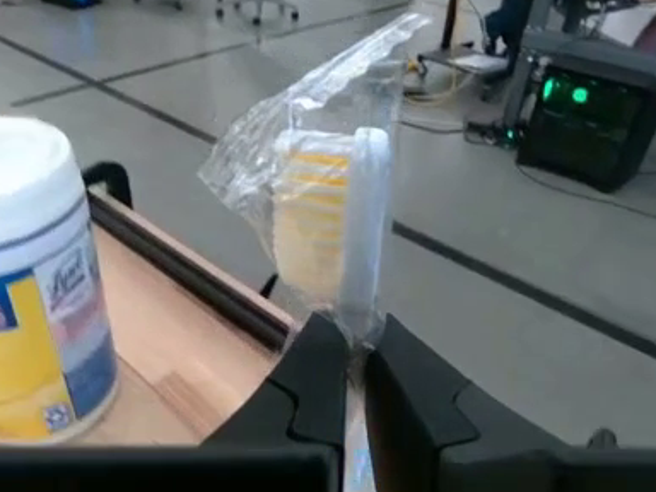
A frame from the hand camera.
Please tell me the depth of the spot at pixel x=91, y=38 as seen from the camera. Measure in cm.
Estimated at 393.8 cm.
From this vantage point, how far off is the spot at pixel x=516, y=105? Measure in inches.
Estimated at 116.5 in.
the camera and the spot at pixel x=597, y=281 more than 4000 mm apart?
Nope.
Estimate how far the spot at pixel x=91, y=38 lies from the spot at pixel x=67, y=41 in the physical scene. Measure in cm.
Around 17.9 cm, point to point.
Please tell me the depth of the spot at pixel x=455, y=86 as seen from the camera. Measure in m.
It's about 3.580 m away.
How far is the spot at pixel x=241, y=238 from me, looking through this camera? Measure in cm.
211.0 cm from the camera.
